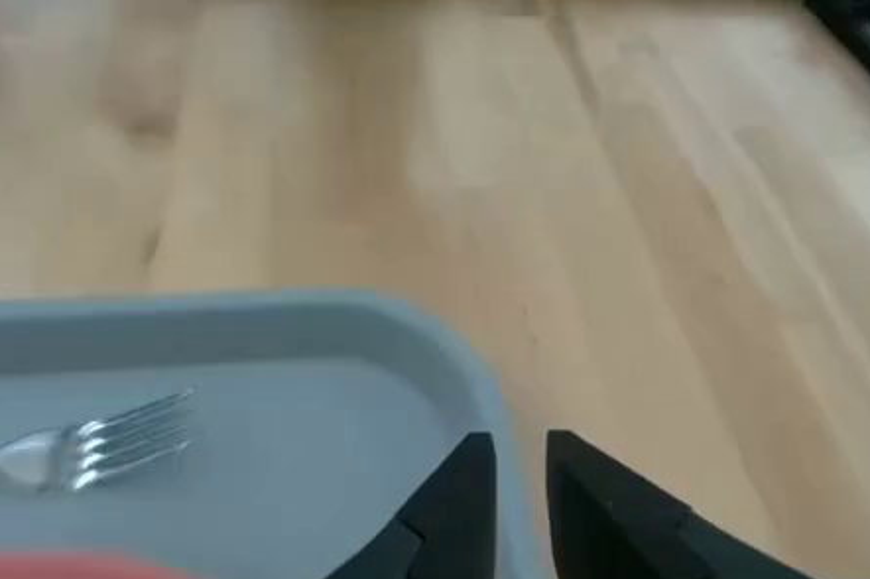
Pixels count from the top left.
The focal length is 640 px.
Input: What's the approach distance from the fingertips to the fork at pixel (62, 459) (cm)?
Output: 10.1
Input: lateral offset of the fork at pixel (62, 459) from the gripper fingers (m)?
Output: left: 0.155
